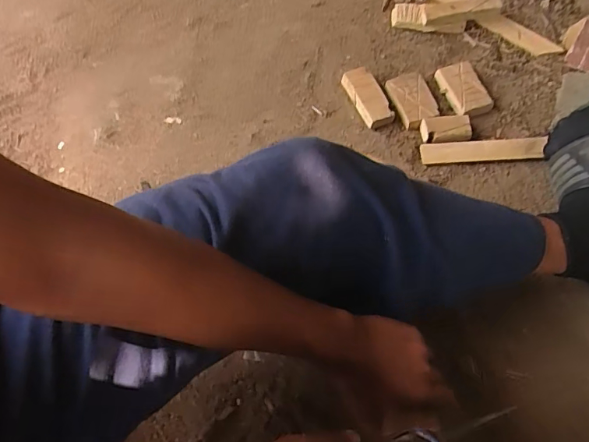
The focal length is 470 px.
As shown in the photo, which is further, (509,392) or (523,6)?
(523,6)

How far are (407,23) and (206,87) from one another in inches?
14.29

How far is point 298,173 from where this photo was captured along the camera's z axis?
1.226 ft

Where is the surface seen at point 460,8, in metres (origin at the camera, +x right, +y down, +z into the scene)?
(0.276, -0.351, 0.777)

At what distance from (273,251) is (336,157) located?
95 mm

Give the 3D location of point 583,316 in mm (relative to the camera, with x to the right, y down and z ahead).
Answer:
(375, 124, 608)

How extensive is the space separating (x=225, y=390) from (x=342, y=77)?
50.0cm

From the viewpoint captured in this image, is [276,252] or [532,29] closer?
[276,252]

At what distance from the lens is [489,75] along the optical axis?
770mm

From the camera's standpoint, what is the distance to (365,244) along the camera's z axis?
40.4 centimetres

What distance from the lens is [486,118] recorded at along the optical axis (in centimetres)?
72.8

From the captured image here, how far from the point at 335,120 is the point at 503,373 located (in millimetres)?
432

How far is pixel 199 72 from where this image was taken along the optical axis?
76.7 cm

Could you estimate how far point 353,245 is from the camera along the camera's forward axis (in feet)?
1.32

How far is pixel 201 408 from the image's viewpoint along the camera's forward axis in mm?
558

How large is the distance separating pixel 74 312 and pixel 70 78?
2.177 ft

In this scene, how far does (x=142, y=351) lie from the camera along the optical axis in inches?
13.54

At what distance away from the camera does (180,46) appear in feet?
2.61

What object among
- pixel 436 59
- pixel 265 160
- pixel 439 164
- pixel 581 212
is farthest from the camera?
pixel 436 59

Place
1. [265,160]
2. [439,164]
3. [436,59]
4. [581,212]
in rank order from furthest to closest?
[436,59] > [439,164] > [581,212] > [265,160]

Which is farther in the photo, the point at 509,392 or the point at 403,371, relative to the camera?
the point at 509,392

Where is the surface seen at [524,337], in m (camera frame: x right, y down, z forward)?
(0.304, 0.153, 0.619)

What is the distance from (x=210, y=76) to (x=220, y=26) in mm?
124
